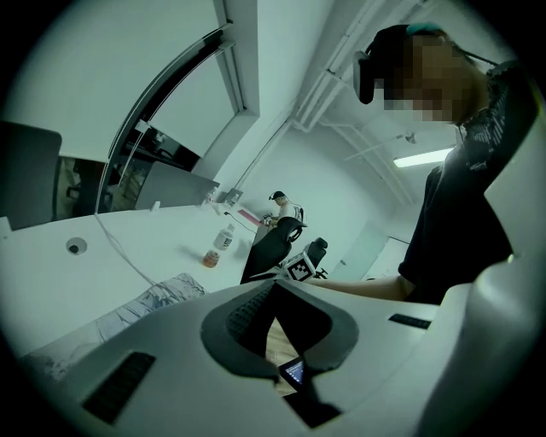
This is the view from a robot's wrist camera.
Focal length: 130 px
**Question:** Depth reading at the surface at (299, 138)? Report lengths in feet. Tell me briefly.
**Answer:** Its depth is about 7.9 feet.

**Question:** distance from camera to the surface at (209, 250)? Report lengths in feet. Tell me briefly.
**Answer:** I'd estimate 1.7 feet.

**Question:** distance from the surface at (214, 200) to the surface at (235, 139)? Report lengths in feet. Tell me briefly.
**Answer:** I'd say 2.6 feet.

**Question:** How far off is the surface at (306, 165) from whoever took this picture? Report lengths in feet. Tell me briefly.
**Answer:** Its depth is about 8.2 feet.

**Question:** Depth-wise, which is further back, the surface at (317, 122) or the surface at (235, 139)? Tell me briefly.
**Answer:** That's the surface at (317, 122).

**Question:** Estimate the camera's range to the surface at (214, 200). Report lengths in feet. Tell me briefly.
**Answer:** It's 5.1 feet away.

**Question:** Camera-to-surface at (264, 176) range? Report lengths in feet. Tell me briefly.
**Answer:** Roughly 8.2 feet.

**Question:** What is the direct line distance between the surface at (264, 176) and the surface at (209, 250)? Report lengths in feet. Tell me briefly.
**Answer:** Roughly 7.3 feet in a straight line.

